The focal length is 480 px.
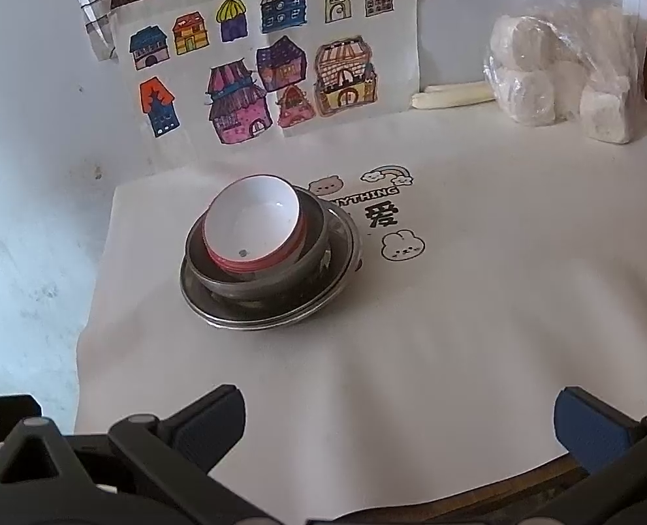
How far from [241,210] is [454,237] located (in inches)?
7.84

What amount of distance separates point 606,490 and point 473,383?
293mm

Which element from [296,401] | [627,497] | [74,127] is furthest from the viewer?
[74,127]

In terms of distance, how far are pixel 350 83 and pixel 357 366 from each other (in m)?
0.40

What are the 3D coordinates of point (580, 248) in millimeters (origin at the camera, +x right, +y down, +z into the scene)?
(239, -14, 409)

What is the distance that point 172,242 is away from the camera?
52.6 centimetres

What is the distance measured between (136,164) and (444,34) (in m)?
0.45

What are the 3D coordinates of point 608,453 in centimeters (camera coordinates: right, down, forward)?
(6.2, 4.3, 8.8)

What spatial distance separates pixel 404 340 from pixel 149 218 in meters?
0.36

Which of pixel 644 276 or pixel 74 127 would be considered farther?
pixel 74 127

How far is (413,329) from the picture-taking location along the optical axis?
0.38m

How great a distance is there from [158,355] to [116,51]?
369mm

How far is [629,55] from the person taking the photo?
46.9 cm

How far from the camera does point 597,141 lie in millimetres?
519

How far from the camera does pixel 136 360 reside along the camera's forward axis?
415 mm

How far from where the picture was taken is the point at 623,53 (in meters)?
0.47

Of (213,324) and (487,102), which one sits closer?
(213,324)

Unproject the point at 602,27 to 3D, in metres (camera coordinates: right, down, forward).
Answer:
(0.332, -0.297, 0.474)

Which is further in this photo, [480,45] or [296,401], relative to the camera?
[480,45]

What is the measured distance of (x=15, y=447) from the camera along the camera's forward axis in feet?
0.24

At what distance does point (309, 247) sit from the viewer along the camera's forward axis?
393 millimetres

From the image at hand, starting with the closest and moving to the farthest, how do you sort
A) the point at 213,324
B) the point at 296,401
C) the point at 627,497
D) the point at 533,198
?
1. the point at 627,497
2. the point at 296,401
3. the point at 213,324
4. the point at 533,198

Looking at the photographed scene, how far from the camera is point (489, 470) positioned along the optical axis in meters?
0.28
